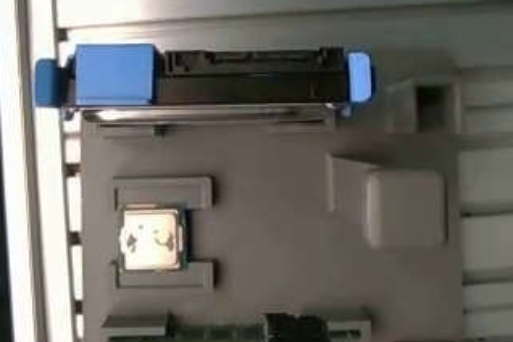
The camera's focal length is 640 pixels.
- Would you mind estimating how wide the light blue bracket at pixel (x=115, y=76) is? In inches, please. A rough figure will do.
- Roughly 1 in.
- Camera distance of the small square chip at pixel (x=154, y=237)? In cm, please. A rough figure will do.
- Roughly 35 cm.
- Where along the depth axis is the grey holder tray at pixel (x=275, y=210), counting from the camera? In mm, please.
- Roughly 366 mm.
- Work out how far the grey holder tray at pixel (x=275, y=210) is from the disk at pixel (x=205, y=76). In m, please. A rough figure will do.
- Roughly 0.17 m.
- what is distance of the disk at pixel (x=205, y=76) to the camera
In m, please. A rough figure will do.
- Roughly 0.22 m.
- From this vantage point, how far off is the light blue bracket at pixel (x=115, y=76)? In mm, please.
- Roughly 214 mm.
